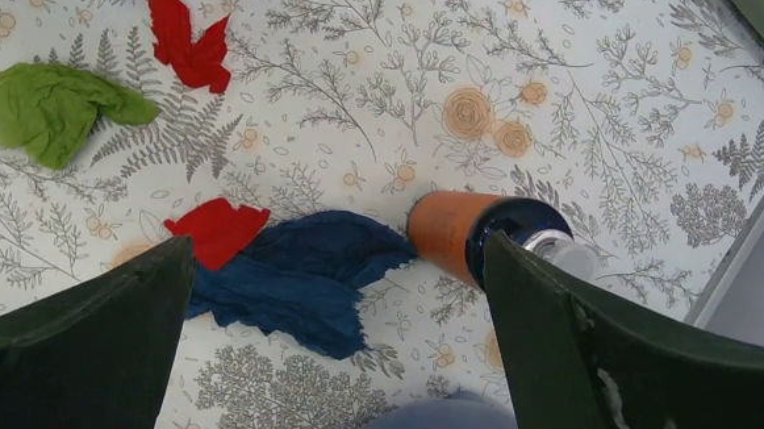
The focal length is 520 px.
**Question:** If you pull the red scrap @ [195, 62] toward the centre of the photo, on which side of it are you, left or right?
**Answer:** right

**Question:** Measuring the red scrap @ [195, 62]'s sideways offset from the gripper along the camera's right-to-left axis, is it positive or negative?
**Answer:** positive

